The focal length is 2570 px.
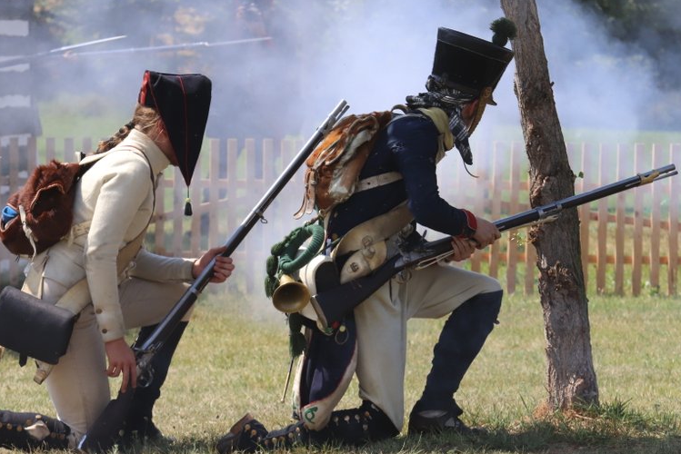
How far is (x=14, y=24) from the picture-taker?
82.3ft

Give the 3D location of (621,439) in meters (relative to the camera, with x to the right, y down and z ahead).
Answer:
(1.27, 0.97, 11.65)

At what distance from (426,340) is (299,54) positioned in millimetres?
19474

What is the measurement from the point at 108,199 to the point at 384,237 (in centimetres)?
144

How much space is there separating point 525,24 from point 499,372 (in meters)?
4.30

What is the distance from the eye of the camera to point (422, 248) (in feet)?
37.8

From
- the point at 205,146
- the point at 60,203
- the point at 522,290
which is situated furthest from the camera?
the point at 205,146

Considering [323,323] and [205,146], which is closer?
[323,323]

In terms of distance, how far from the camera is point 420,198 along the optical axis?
10.9 meters

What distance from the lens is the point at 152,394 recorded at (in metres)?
11.8

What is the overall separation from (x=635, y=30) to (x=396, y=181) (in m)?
43.2

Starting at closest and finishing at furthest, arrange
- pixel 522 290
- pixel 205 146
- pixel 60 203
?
pixel 60 203 < pixel 522 290 < pixel 205 146

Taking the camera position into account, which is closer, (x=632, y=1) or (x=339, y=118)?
(x=339, y=118)

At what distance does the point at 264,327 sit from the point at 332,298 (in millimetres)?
8366

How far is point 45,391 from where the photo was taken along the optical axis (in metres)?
14.9

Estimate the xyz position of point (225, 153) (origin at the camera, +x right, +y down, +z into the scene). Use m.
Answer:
(-1.22, -0.78, 27.23)

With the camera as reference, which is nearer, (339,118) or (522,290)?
(339,118)

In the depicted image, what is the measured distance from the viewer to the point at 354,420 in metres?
11.4

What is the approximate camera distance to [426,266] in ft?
38.5

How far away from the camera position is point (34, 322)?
35.5 feet

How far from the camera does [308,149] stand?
37.5 ft

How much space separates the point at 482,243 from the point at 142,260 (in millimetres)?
1646

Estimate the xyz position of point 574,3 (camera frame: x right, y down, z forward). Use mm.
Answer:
(4176, -4005, 46038)
